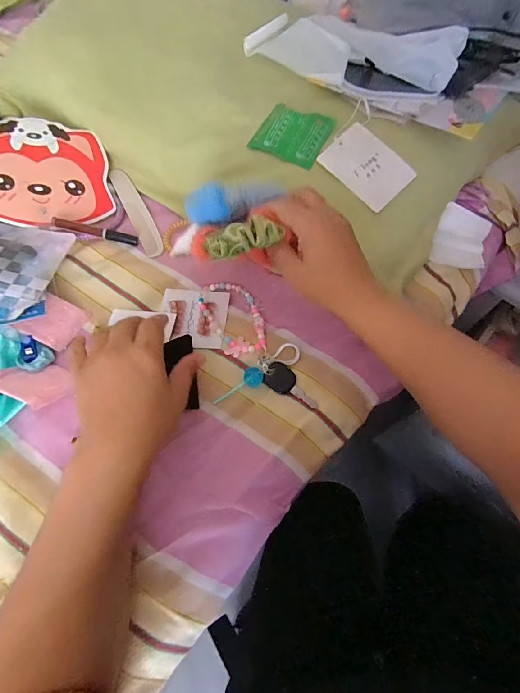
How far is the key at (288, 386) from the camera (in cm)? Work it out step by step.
Opposite edges: (266, 370), (317, 407)
Real size ≈ 6.6 cm
Size in pixels = √((317 − 266)² + (407 − 370)²) = 63 px
Focal length ≈ 340 px
Distance = focal length × real size / size in pixels = 340 × 6.6 / 63 = 35.6 cm
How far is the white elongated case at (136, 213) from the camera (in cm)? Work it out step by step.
Opposite edges: (116, 169), (158, 256)
Real size ≈ 13.2 cm
Size in pixels = √((158 − 116)² + (256 − 169)²) = 97 px
Distance = focal length × real size / size in pixels = 340 × 13.2 / 97 = 46.3 cm
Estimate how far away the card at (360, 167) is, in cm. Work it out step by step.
Opposite edges: (333, 140), (397, 196)
Real size ≈ 9.4 cm
Size in pixels = √((397 − 333)² + (196 − 140)²) = 85 px
Distance = focal length × real size / size in pixels = 340 × 9.4 / 85 = 37.6 cm
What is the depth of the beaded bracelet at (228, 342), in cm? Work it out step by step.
Opposite edges: (223, 282), (263, 356)
Real size ≈ 9.5 cm
Size in pixels = √((263 − 223)² + (356 − 282)²) = 84 px
Distance = focal length × real size / size in pixels = 340 × 9.5 / 84 = 38.5 cm
